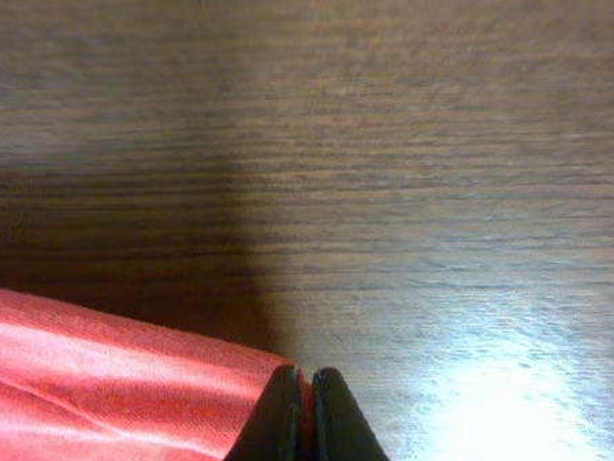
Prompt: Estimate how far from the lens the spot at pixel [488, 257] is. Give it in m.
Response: Approximately 0.136 m.

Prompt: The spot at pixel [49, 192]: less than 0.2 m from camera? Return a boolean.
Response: True

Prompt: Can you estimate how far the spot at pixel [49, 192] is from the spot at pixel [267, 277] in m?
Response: 0.074 m

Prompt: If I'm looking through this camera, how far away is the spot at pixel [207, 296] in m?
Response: Roughly 0.145 m from the viewpoint.

